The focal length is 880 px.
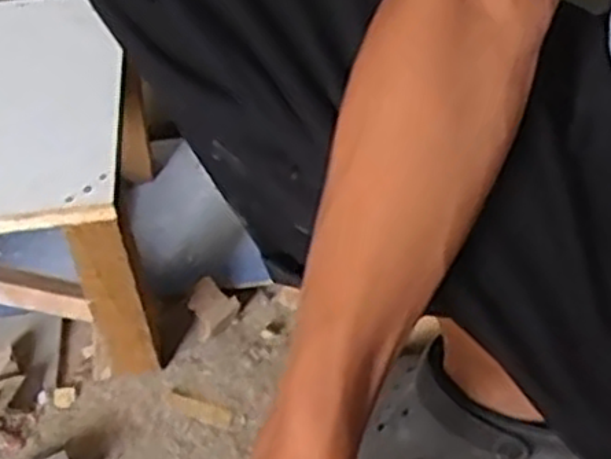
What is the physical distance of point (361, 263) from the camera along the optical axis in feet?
1.241

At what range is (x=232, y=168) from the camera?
1.911 ft

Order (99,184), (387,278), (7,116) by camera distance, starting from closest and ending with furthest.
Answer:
(387,278)
(99,184)
(7,116)

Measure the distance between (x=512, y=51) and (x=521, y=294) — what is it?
12.8cm

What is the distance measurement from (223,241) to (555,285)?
46.4 centimetres

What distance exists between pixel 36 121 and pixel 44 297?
152mm

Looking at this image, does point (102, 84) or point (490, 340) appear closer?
point (490, 340)

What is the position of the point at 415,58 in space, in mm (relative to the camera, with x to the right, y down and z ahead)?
(47, -74, 376)

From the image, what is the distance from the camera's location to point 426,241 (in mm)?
386

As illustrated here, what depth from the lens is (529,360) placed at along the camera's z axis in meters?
0.451

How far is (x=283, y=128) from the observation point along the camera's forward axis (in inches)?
19.30

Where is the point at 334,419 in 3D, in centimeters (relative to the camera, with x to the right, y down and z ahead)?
(1.2, 7.8, 36.9)

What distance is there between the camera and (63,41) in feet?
2.453

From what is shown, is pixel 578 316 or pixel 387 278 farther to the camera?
pixel 578 316

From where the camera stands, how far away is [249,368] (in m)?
0.755

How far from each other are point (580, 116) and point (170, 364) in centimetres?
43.9

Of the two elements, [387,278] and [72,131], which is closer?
[387,278]

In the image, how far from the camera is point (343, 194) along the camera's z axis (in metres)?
0.382

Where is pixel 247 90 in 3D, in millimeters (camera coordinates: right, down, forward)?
(-33, -79, 490)

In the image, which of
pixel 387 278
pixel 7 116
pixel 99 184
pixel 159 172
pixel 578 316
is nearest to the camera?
pixel 387 278

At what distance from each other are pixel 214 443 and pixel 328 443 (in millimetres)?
359

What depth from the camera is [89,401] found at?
73.7cm

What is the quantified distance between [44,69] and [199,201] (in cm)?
23.2
